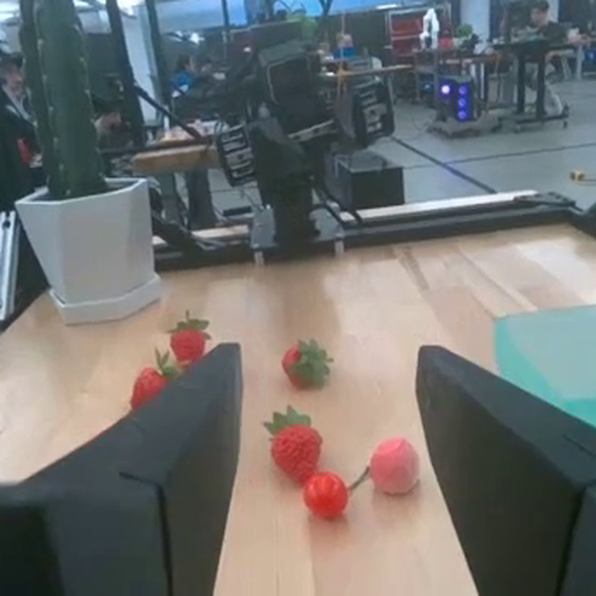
From the camera's viewpoint, the closer of the small red round fruit at <325, 489> and the small red strawberry at <306, 361> is the small red round fruit.
A gripper closing on the pink fruit at <394, 460> needs an opening of about 3 cm.
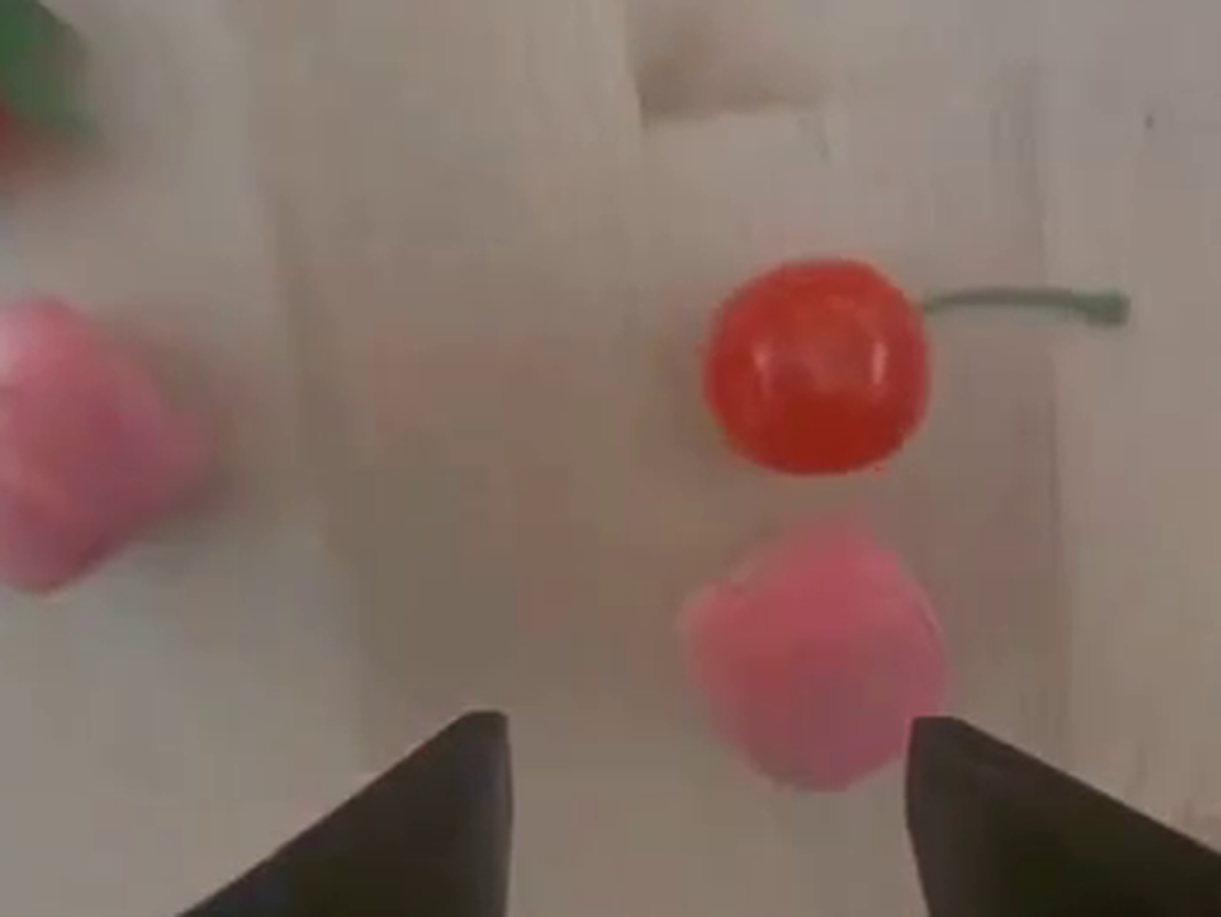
A gripper closing on the pale pink fruit at <814, 631> needs an opening of about 3 cm.
